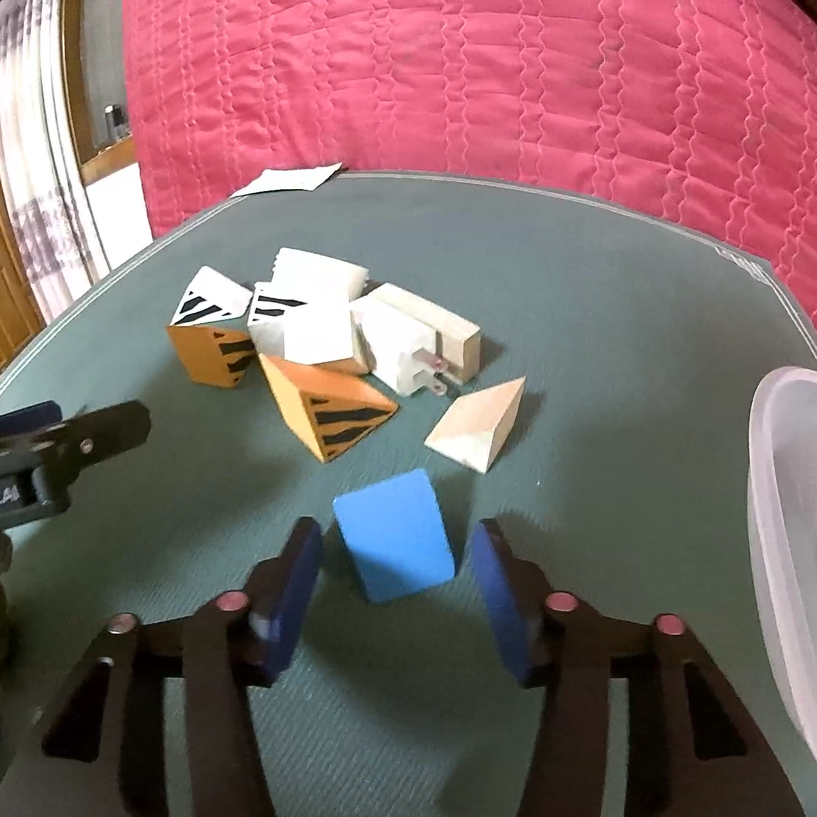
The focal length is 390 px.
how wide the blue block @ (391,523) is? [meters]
Somewhere near 0.029 meters.
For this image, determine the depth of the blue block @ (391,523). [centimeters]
Roughly 11.4 centimeters from the viewpoint.
